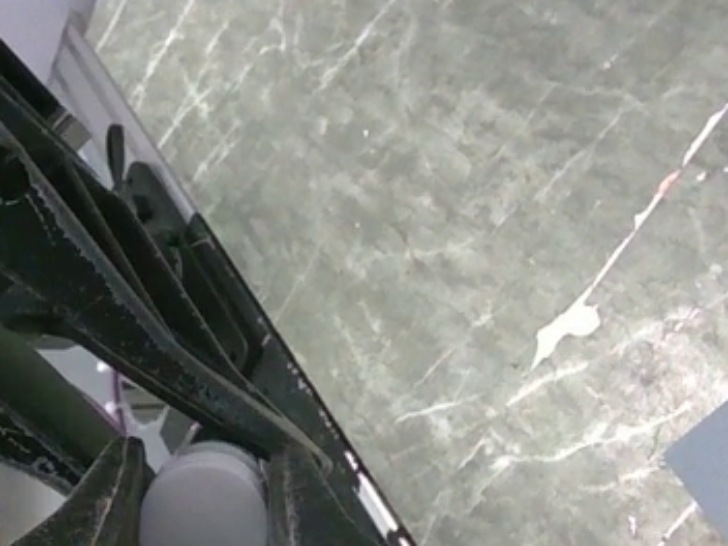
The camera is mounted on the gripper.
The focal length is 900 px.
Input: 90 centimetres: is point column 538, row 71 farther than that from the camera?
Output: no
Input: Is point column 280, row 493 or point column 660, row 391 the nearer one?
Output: point column 280, row 493
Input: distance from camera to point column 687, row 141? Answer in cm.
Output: 32.2 centimetres
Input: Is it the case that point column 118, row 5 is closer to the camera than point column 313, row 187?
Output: no
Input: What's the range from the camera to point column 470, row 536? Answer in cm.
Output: 37.6 centimetres
